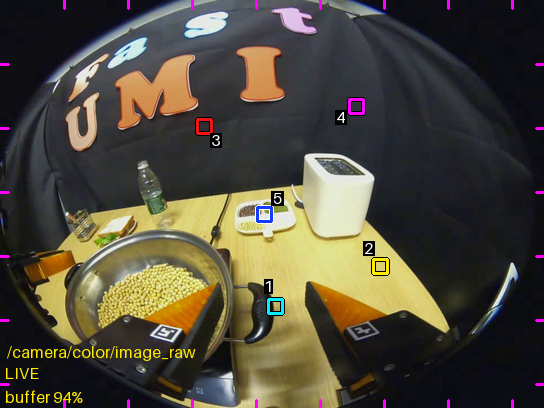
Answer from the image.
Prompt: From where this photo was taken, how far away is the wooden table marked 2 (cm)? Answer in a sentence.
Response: I'd estimate 29.4 cm.

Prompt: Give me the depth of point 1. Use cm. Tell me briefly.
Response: Maybe 25.0 cm.

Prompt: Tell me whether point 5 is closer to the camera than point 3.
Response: Yes.

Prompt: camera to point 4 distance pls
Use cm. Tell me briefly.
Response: About 58.3 cm.

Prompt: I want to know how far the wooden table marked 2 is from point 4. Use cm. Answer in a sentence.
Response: I'd say 67.1 cm.

